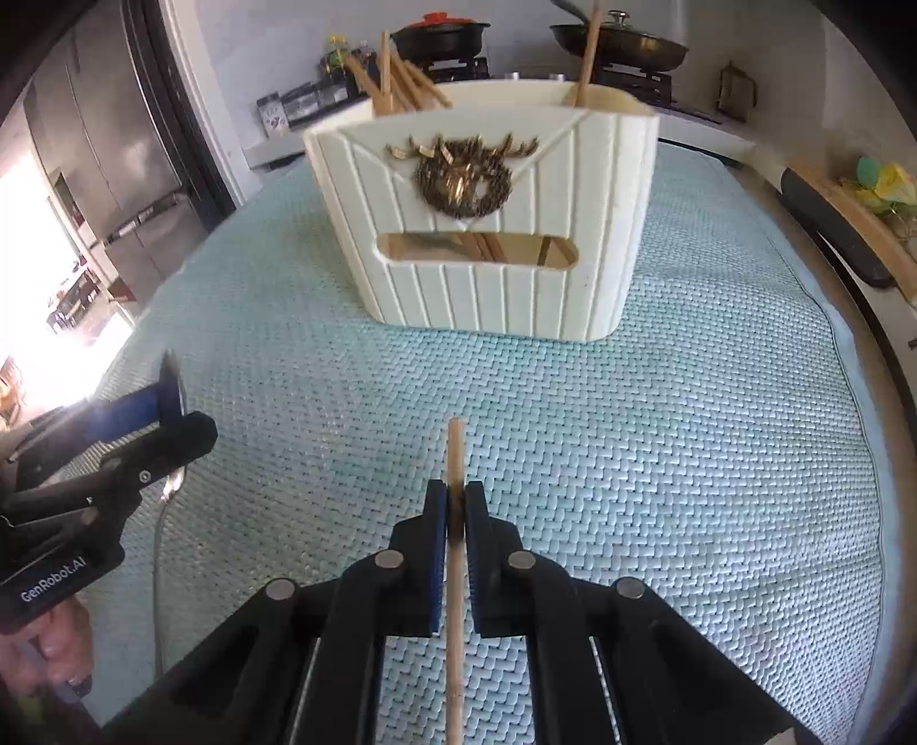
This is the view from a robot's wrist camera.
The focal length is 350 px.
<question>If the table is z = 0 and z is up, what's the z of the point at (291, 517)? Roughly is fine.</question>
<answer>0 cm.</answer>
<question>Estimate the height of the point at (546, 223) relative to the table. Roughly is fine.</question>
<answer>7 cm.</answer>
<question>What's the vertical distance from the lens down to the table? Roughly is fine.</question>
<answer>15 cm.</answer>
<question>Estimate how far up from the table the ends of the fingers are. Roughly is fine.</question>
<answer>2 cm.</answer>
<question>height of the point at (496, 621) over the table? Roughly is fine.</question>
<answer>6 cm.</answer>
